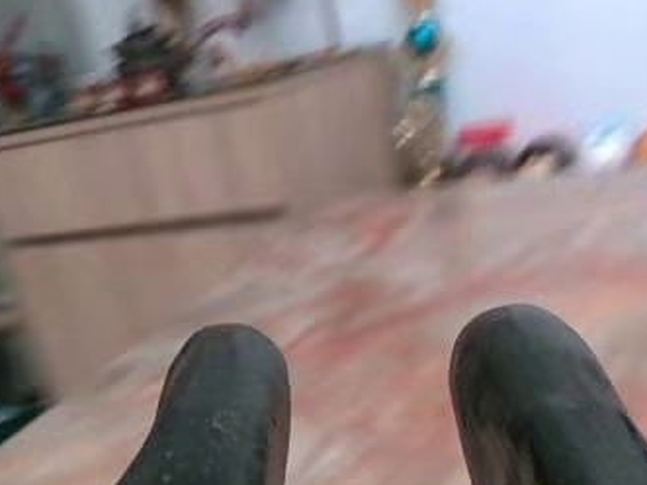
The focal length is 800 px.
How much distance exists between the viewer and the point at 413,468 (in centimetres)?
39.7

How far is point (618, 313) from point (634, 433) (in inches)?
20.18

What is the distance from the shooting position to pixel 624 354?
48.5 centimetres

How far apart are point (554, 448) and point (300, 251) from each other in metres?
0.813

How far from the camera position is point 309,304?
0.708 metres

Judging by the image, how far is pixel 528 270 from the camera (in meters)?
0.691

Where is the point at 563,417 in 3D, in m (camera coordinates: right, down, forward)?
(0.024, 0.017, 0.075)

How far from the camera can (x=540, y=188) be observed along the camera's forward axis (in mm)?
978

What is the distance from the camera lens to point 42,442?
1.727ft

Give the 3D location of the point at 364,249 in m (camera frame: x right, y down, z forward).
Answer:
(0.046, 0.008, 0.849)

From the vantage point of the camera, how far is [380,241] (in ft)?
2.850

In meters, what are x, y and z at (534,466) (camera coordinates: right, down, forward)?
(0.020, 0.021, 0.071)

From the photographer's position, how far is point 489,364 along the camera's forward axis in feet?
0.308

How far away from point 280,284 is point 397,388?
307mm

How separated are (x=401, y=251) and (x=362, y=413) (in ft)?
1.212

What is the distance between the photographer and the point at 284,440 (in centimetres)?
8.2
